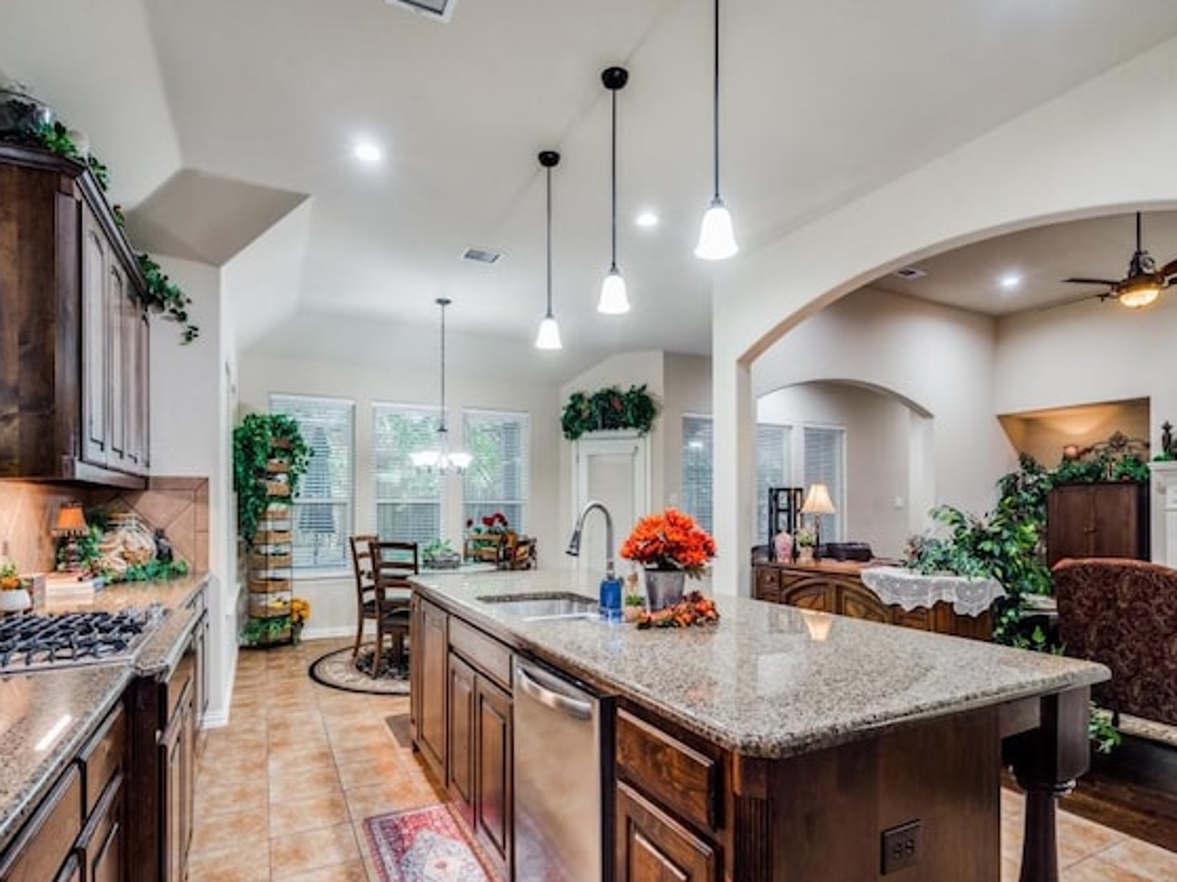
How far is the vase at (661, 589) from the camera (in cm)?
218.8
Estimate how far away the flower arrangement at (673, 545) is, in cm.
213.1
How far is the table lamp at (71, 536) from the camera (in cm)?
316.0
